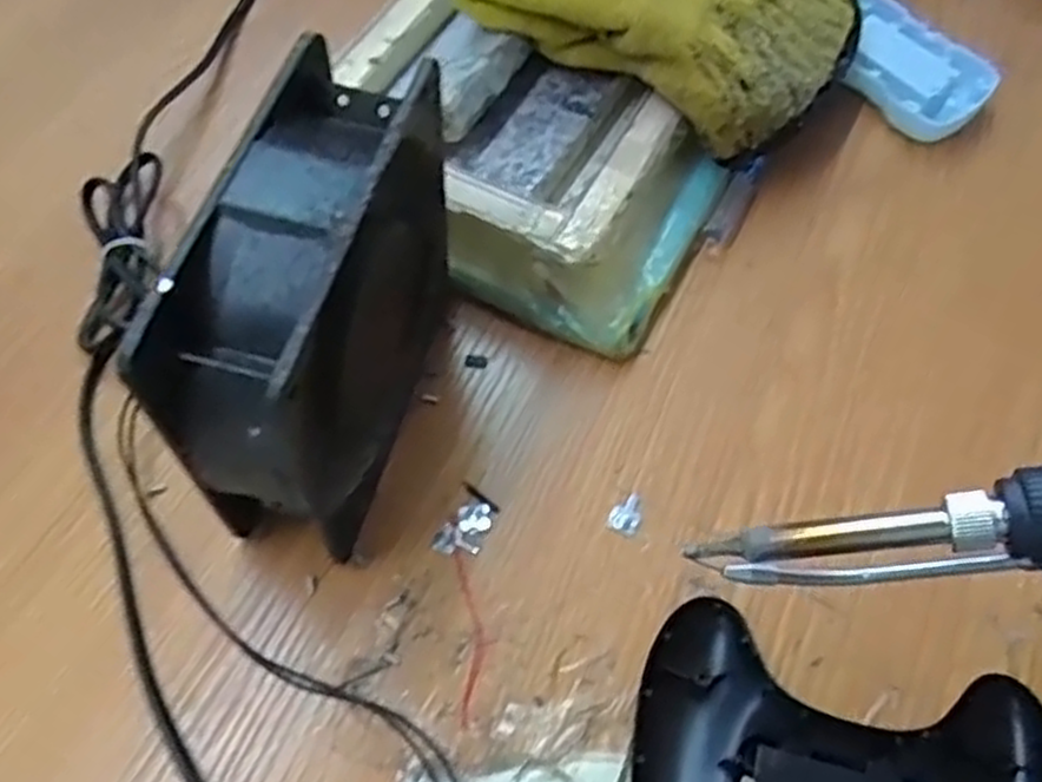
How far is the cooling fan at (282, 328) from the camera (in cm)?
27.2
